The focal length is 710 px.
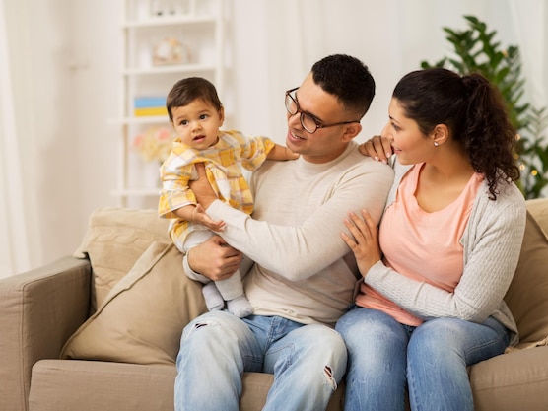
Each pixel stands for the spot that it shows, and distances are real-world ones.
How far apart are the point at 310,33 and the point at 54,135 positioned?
163cm

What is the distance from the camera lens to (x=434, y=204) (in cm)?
180

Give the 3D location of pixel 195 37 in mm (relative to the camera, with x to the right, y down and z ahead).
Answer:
(-468, -1002, 4230)

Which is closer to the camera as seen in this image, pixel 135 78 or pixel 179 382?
pixel 179 382

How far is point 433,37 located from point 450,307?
8.12 feet

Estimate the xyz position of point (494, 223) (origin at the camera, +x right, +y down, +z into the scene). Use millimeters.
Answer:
(523, 42, 1669)

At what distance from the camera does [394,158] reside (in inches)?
79.8

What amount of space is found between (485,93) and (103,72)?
3.13 metres

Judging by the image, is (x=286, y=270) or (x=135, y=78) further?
(x=135, y=78)

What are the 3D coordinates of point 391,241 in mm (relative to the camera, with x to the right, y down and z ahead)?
(304, 94, 1817)

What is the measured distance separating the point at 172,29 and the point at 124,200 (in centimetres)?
106

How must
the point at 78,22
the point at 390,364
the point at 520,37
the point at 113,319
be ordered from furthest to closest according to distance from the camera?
the point at 78,22
the point at 520,37
the point at 113,319
the point at 390,364

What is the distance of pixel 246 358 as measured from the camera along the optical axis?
1802 millimetres

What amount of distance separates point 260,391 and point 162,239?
0.81 meters

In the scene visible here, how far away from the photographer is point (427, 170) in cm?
187

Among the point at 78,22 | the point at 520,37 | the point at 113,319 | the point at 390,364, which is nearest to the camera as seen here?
the point at 390,364

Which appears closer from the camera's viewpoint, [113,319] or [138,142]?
[113,319]

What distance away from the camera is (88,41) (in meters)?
4.38

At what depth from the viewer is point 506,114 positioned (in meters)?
1.75

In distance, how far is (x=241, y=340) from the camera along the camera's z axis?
5.86ft

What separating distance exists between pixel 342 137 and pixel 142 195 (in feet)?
8.46

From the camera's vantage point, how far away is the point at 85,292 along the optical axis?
2.26 metres

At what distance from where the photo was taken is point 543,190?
376cm
